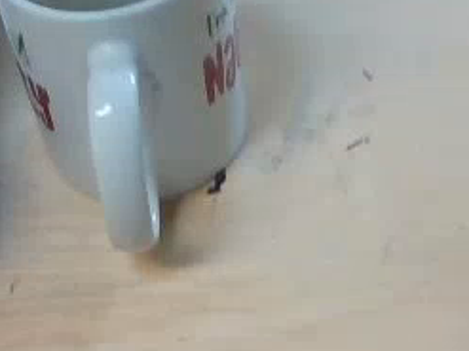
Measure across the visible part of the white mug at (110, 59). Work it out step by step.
Physical size: about 7.8 cm
Endpoints: (23, 85), (238, 23)
Size in the image = sqrt((238 - 23)^2 + (85 - 23)^2) = 224 px
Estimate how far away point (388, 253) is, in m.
0.406
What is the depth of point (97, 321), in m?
0.404
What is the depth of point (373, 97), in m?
0.453
